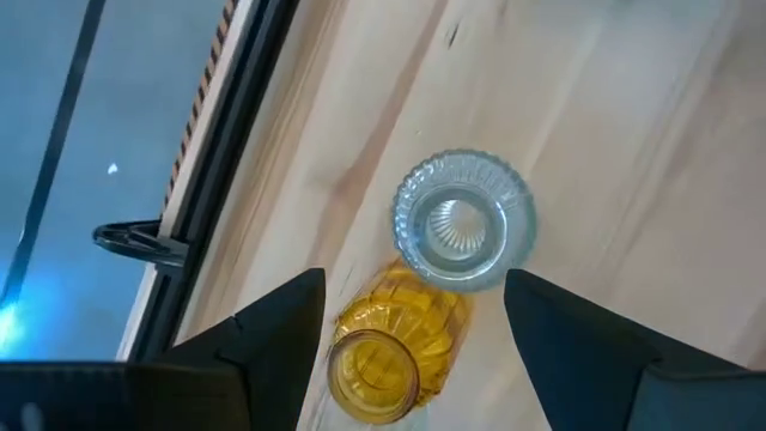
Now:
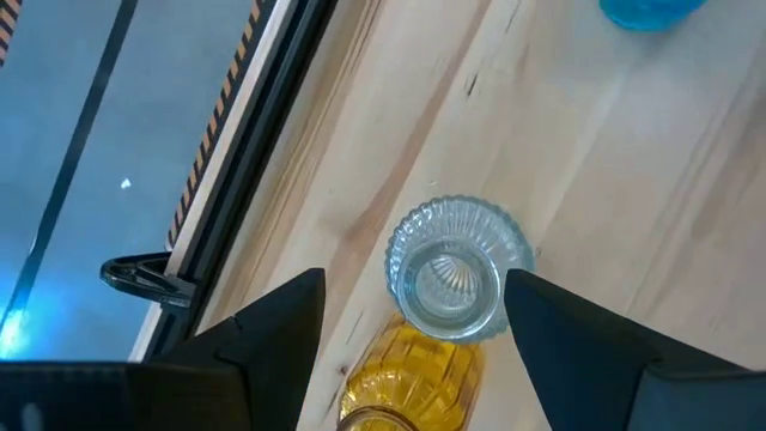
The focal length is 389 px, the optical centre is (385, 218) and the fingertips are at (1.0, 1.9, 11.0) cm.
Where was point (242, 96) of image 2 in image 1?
[222, 64]
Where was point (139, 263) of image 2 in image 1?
[132, 228]
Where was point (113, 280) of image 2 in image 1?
[106, 243]
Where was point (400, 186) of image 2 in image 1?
[386, 136]
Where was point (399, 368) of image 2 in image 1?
[387, 301]
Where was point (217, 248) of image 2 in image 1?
[208, 208]
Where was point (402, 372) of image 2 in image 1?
[391, 305]
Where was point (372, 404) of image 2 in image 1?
[364, 328]
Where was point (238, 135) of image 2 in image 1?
[222, 100]
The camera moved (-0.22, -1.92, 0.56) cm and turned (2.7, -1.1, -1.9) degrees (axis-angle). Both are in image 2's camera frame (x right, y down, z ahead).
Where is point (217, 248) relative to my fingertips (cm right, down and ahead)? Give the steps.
Match in image 1: (208, 208)
Lens distortion: small
Without the rotation = (208, 208) rotated by (-2.7, 1.1, 1.9) degrees = (217, 221)
Disparity in y = 221 - 248 = -27 px
Pixels from centre = 221 - 218 = 3 px
Depth = (focal length · move down - pixels from centre · move ahead) / disparity = (389 · (-1.92) - 3 · 0.56) / (-27) = (-746.88 - 1.68) / (-27) = -748.56 / (-27) = 27.7 cm
Right of the camera = (x - centre x) · depth / focal length = (217 - 385) · 27.7 / 389 = -12.0 cm
Down from the camera = (y - centre y) · depth / focal length = (248 - 218) · 27.7 / 389 = 2.1 cm
From the fingertips = (right, down, depth) - fingertips = (-12.0, 2.1, 27.7) - (1.0, 1.9, 11.0) = (-13.0, 0.2, 16.7) cm
Would closing now pinch that exact spot? no
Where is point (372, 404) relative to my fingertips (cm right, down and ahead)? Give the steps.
Match in image 1: (364, 328)
Lens distortion: small
Without the rotation = (364, 328) rotated by (-2.7, 1.1, 1.9) degrees = (367, 347)
Disparity in y = 347 - 404 = -57 px
Pixels from centre = 347 - 218 = 129 px
Depth = (focal length · move down - pixels from centre · move ahead) / disparity = (389 · (-1.92) - 129 · 0.56) / (-57) = (-746.88 - 72.24) / (-57) = -819.12 / (-57) = 14.4 cm
Right of the camera = (x - centre x) · depth / focal length = (372 - 385) · 14.4 / 389 = -0.5 cm
Down from the camera = (y - centre y) · depth / focal length = (404 - 218) · 14.4 / 389 = 6.9 cm
From the fingertips = (right, down, depth) - fingertips = (-0.5, 6.9, 14.4) - (1.0, 1.9, 11.0) = (-1.5, 5.0, 3.4) cm
Would closing now pinch that exact spot? no
